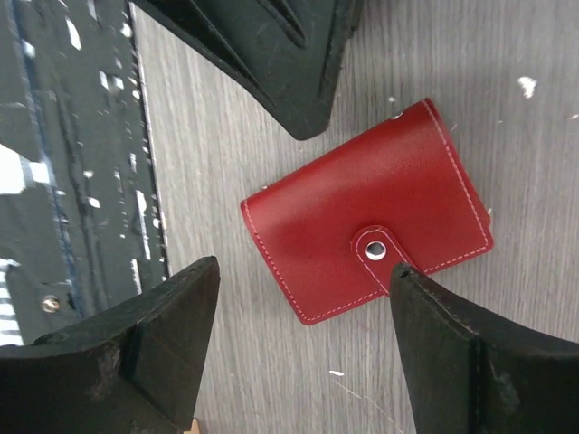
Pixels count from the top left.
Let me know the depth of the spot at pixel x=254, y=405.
around 24.7cm

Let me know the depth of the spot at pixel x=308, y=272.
around 19.5cm

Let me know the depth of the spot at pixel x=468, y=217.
around 17.6cm

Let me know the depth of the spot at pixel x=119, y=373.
around 7.4cm

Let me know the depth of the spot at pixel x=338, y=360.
around 23.0cm

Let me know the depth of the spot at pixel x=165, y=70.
around 20.5cm

